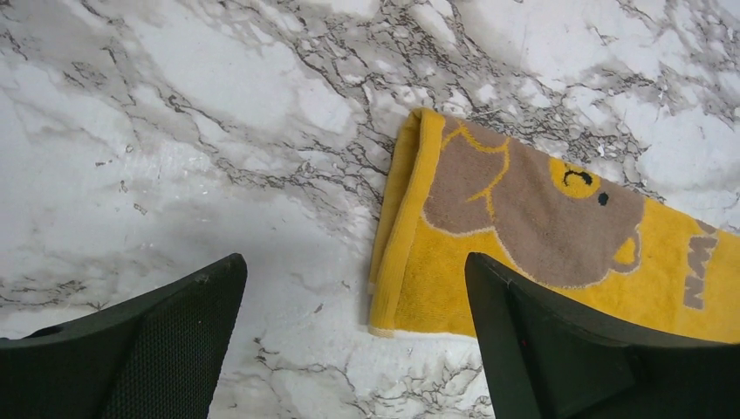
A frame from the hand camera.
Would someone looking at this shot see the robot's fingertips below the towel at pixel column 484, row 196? Yes.
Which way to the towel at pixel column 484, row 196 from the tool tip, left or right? Right.
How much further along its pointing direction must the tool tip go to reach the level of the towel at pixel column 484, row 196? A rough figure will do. 8 cm.
